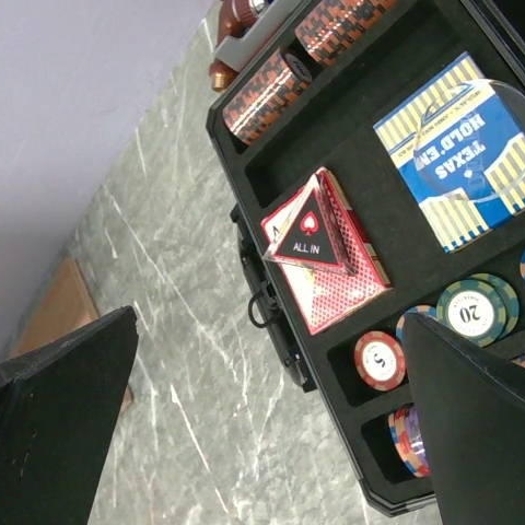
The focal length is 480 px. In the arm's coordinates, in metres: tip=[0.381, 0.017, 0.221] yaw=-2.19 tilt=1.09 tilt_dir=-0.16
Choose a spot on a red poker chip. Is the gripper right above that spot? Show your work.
Red poker chip: at (377, 350)
Where the gripper would land: (466, 302)
Offset right in the image ≈ -0.060 m
Offset up in the image ≈ -0.033 m
Image right, in the arm's axes = (cos(yaw), sin(yaw)) = (cos(-2.19), sin(-2.19)) = (-0.580, -0.814)
Image up, in the arm's axes = (-sin(yaw), cos(yaw)) = (0.814, -0.580)
Move = offset right × image right + offset up × image up = -0.060 × (-0.580, -0.814) + (-0.033) × (0.814, -0.580) = (0.008, 0.068) m
Goal = tip + move = (0.381, 0.017) + (0.008, 0.068) = (0.389, 0.085) m
Distance to move = √(0.008² + 0.068²) = 0.068 m
Lined up (within 0.02 m)? 0.068 ≥ 0.02, so no
